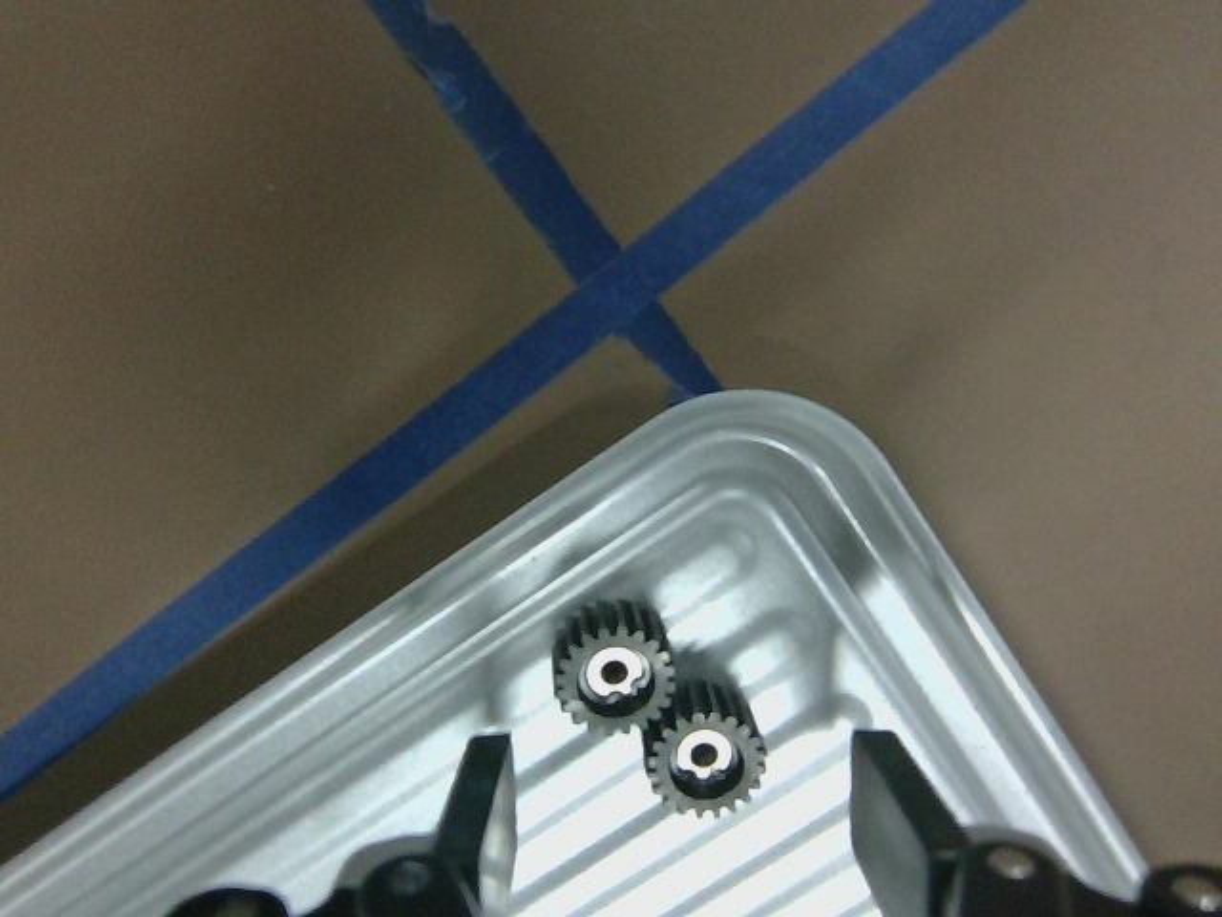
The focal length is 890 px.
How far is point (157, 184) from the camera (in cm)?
15.0
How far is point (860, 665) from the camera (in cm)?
16.4
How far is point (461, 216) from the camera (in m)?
0.152
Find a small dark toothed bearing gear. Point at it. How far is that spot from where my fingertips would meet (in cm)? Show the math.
Where the fingertips would meet: pixel (680, 778), depth ≈ 16.0 cm
Small dark toothed bearing gear: pixel (613, 669), depth ≈ 15.4 cm
Forward = object depth − fingertip depth = 15.4 − 16.0 = -0.6 cm
Right of the fingertips ≈ -1.2 cm
Down from the fingertips ≈ -2.1 cm
Total distance = √(forward² + right² + down²) = √((-0.6)² + (-1.2)² + (-2.1)²) = 2.5 cm
